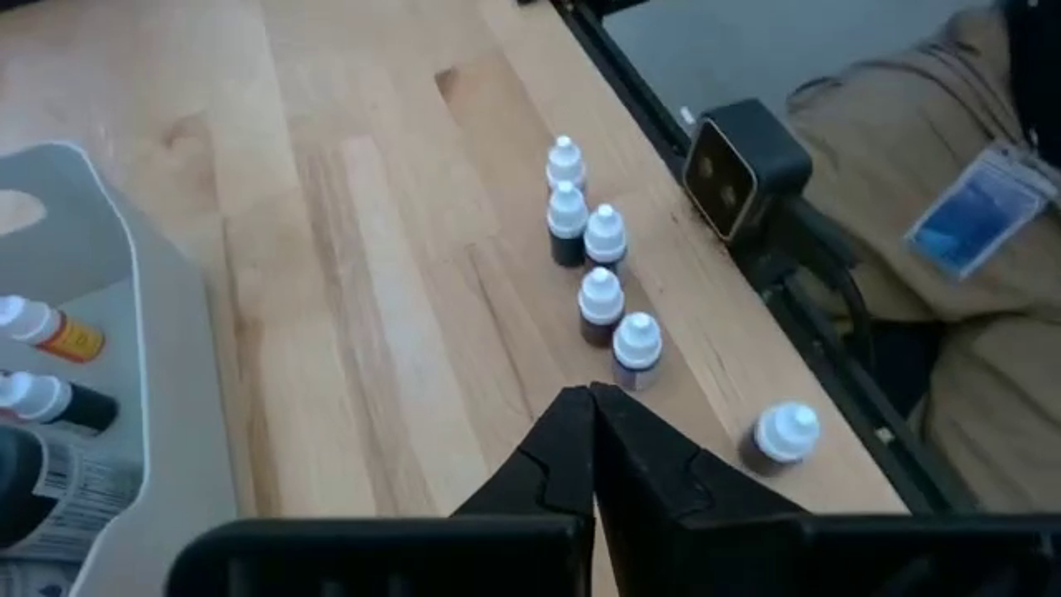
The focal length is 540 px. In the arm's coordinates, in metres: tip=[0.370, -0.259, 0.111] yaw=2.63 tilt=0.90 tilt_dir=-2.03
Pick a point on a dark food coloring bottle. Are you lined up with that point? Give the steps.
Dark food coloring bottle: pixel (602, 300)
Going straight down, the gripper lands at: (582, 504)
Gap right in the image ~ 0.010 m
Gap up in the image ~ 0.064 m
Image right, in the arm's axes = (cos(yaw), sin(yaw)) = (cos(2.63), sin(2.63)) = (-0.872, 0.490)
Image up, in the arm's axes = (-sin(yaw), cos(yaw)) = (-0.490, -0.872)
Move = gap right * image right + gap up * image up = 0.010 * (-0.872, 0.490) + 0.064 * (-0.490, -0.872) = (-0.040, -0.051) m
Target = tip + move = (0.370, -0.259) + (-0.040, -0.051) = (0.330, -0.310) m
Distance to move = sqrt((-0.040)**2 + (-0.051)**2) = 0.065 m
Lined up (within 0.02 m)? 0.065 >= 0.02, so no
